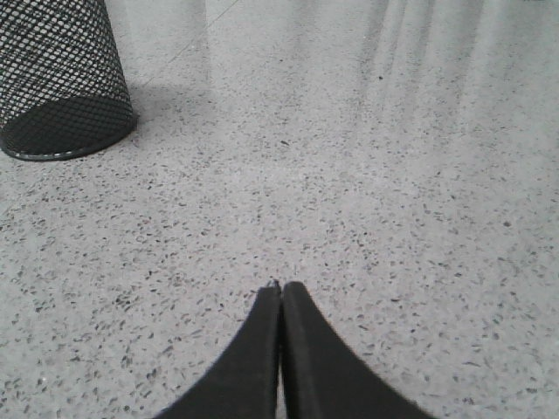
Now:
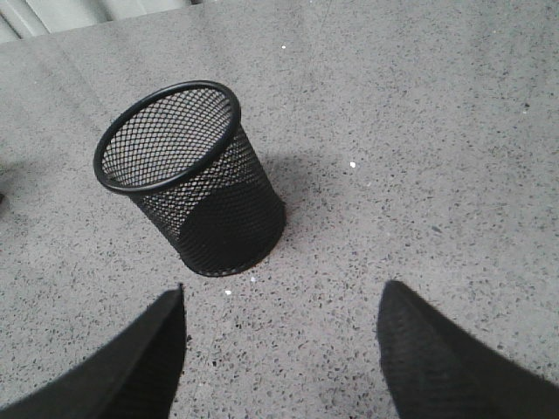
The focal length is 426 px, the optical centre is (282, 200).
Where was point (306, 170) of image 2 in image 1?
[170, 97]
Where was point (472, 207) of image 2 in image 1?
[320, 131]
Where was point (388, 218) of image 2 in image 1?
[241, 133]
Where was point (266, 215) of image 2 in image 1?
[112, 104]
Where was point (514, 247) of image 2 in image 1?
[350, 157]
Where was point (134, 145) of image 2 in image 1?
out of view
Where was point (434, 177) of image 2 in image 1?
[292, 111]
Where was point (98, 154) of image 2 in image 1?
out of view
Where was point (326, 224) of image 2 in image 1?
[177, 133]
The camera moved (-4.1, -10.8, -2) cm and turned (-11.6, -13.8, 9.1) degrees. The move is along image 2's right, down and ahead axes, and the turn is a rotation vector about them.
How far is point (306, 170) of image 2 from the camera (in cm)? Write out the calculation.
In image 1: (170, 97)
Lens distortion: small
Without the rotation = (170, 97) rotated by (11.6, 13.8, -9.1) degrees = (249, 18)
Disparity in y = 18 - 170 = -152 px
Pixels from centre = 18 - 200 = -182 px
Depth = (focal length * move down - pixels from centre * move ahead) / disparity = (426 * (-10.8) - (-182) * (-2)) / (-152) = (-4600.8 - 364) / (-152) = -4964.8 / (-152) = 32.7 cm
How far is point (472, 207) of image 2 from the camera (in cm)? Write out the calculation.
In image 1: (320, 131)
Lens distortion: small
Without the rotation = (320, 131) rotated by (11.6, 13.8, -9.1) degrees = (413, 17)
Disparity in y = 17 - 207 = -190 px
Pixels from centre = 17 - 200 = -183 px
Depth = (focal length * move down - pixels from centre * move ahead) / disparity = (426 * (-10.8) - (-183) * (-2)) / (-190) = (-4600.8 - 366) / (-190) = -4966.8 / (-190) = 26.1 cm
